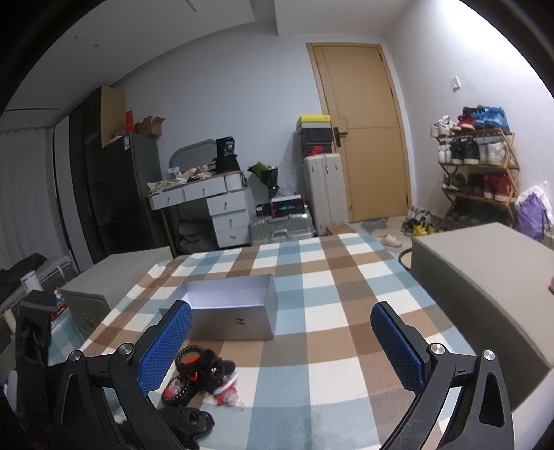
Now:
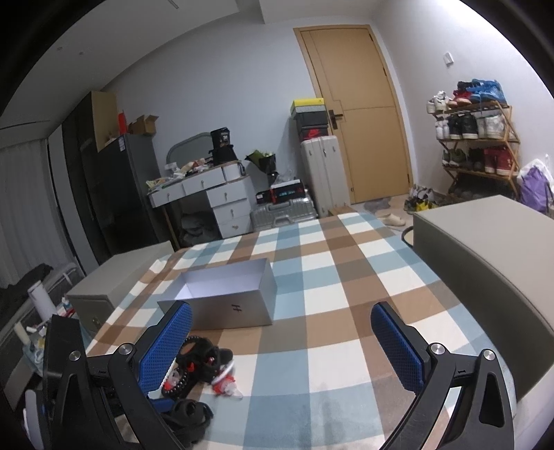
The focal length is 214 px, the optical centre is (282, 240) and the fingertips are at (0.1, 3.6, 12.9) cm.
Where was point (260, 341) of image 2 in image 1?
[262, 355]
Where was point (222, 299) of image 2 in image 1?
[225, 312]
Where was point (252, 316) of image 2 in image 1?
[255, 330]
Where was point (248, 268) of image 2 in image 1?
[251, 283]
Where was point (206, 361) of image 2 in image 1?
[209, 371]
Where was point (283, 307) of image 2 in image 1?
[284, 322]
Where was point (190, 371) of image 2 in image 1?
[192, 381]
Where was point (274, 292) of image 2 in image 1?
[276, 307]
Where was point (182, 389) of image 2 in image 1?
[184, 397]
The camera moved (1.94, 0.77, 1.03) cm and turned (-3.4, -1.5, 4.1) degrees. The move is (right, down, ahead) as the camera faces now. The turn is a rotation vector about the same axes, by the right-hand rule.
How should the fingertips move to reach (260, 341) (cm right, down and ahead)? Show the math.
Same point in image 1: (262, 355)
Lens distortion: large, but it mostly cancels out here
With the camera's turn undone = (262, 355) rotated by (3.4, 1.5, -4.1) degrees = (276, 340)
Shift in x = 276 - 260 = 16 px
Pixels from centre = 276 - 282 = -6 px
Depth = (focal length * move right - pixels from centre * move ahead) / shift = (214 * 1.94 - (-6) * 1.03) / 16 = (415.16 - (-6.18)) / 16 = 421.34 / 16 = 26.3 cm
Right of the camera ~ -2.9 cm
Down from the camera ~ 13.5 cm
From the fingertips = (right, down, depth) - fingertips = (-2.9, 13.5, 26.3) - (0.1, 3.6, 12.9) = (-3.0, 9.9, 13.4) cm
Between the fingers? no
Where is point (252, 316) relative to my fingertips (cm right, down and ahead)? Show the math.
Same point in image 1: (255, 330)
Lens distortion: small
With the camera's turn undone = (255, 330) rotated by (3.4, 1.5, -4.1) degrees = (267, 317)
Shift in x = 267 - 252 = 15 px
Pixels from centre = 267 - 282 = -15 px
Depth = (focal length * move right - pixels from centre * move ahead) / shift = (214 * 1.94 - (-15) * 1.03) / 15 = (415.16 - (-15.45)) / 15 = 430.61 / 15 = 28.7 cm
Right of the camera ~ -4.2 cm
Down from the camera ~ 10.7 cm
From the fingertips = (right, down, depth) - fingertips = (-4.2, 10.7, 28.7) - (0.1, 3.6, 12.9) = (-4.3, 7.1, 15.8) cm
Between the fingers? no
